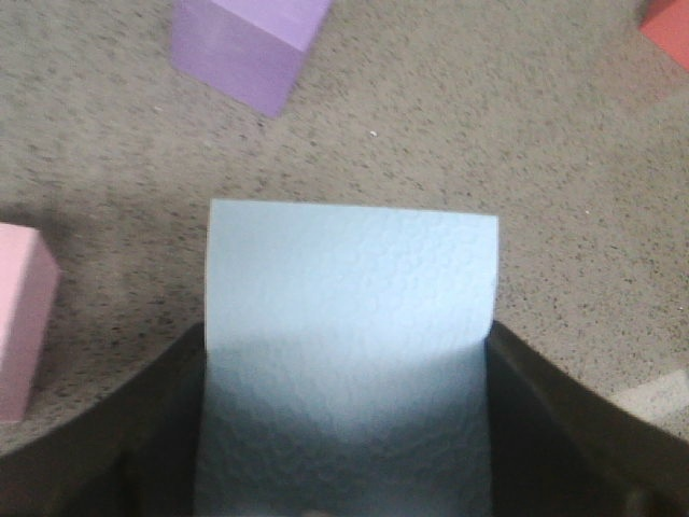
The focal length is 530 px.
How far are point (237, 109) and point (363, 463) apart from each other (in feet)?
0.703

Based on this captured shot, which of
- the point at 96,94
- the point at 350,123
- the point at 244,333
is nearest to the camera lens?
the point at 244,333

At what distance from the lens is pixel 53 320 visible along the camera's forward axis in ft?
0.709

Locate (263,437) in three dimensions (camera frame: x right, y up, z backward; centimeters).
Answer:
(-1.5, -3.7, -9.8)

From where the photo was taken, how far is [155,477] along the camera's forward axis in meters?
0.077

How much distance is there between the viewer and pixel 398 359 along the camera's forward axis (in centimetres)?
10.2

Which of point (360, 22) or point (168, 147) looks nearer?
point (168, 147)

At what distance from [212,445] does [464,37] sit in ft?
1.038

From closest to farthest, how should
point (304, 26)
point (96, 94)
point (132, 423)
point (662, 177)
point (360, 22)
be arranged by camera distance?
point (132, 423), point (304, 26), point (96, 94), point (360, 22), point (662, 177)

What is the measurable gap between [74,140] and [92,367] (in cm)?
10.2

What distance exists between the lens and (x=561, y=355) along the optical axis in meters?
0.295

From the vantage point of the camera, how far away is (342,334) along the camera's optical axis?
102mm

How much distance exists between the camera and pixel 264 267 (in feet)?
0.337

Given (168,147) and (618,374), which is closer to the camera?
(168,147)

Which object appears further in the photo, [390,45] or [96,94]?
[390,45]

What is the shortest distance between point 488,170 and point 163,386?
0.268 m

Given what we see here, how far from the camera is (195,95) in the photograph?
0.268m

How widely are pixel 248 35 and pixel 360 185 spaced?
0.096 meters

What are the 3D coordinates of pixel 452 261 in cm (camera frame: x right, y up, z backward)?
(2.2, -0.5, -10.6)

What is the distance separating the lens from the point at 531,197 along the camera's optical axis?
32.3cm

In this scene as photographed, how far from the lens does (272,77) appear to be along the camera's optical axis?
248mm

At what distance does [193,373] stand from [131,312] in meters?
0.150

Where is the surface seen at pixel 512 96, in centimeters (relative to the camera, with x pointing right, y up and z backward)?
(10.9, 9.0, -34.4)
